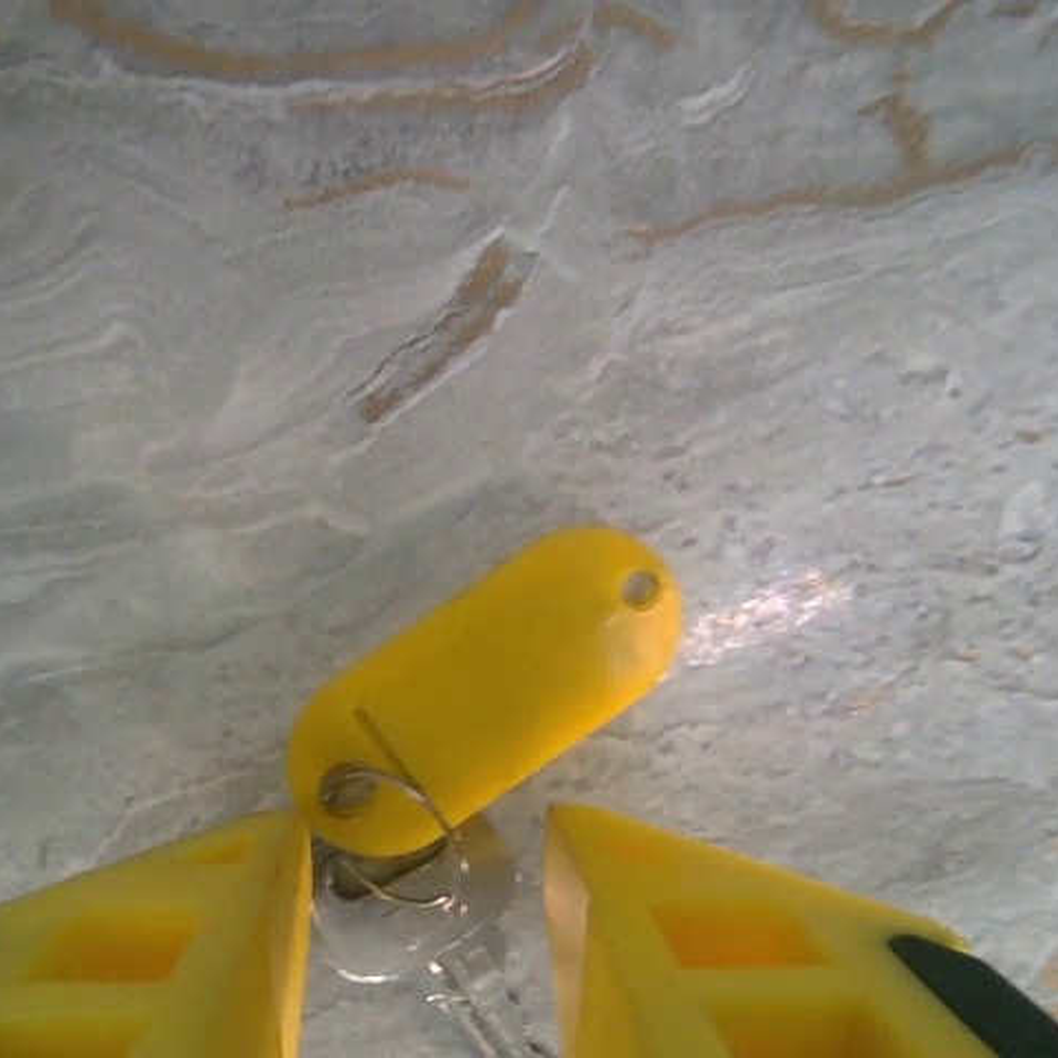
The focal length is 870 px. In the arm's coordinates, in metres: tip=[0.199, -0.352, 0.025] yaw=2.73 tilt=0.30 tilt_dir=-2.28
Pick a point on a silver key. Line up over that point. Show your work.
Silver key: pixel (404, 922)
Going straight down, the gripper lands at: (420, 849)
Gap right in the picture ≈ -0.002 m
Gap up in the picture ≈ -0.012 m
Picture right, in the arm's axes = (cos(yaw), sin(yaw)) = (cos(2.73), sin(2.73)) = (-0.916, 0.400)
Picture up, in the arm's axes = (-sin(yaw), cos(yaw)) = (-0.400, -0.916)
Move = gap right × picture right + gap up × picture up = -0.002 × (-0.916, 0.400) + (-0.012) × (-0.400, -0.916) = (0.007, 0.010) m
Goal = tip + move = (0.199, -0.352) + (0.007, 0.010) = (0.206, -0.342) m
Distance to move = √(0.007² + 0.010²) = 0.012 m
Lined up already (within 0.02 m)? 0.012 < 0.02, so yes
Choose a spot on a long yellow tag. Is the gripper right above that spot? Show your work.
Long yellow tag: pixel (488, 686)
Going straight down, the gripper lands at: (420, 849)
Gap right in the picture ≈ 0.007 m
Gap up in the picture ≈ 0.018 m
Picture right, in the arm's axes = (cos(yaw), sin(yaw)) = (cos(2.73), sin(2.73)) = (-0.916, 0.400)
Picture up, in the arm's axes = (-sin(yaw), cos(yaw)) = (-0.400, -0.916)
Move = gap right × picture right + gap up × picture up = 0.007 × (-0.916, 0.400) + 0.018 × (-0.400, -0.916) = (-0.014, -0.014) m
Goal = tip + move = (0.199, -0.352) + (-0.014, -0.014) = (0.185, -0.366) m
Distance to move = √((-0.014)² + (-0.014)²) = 0.01980 m
Lined up (within 0.02 m)? 0.01980 < 0.02, so yes
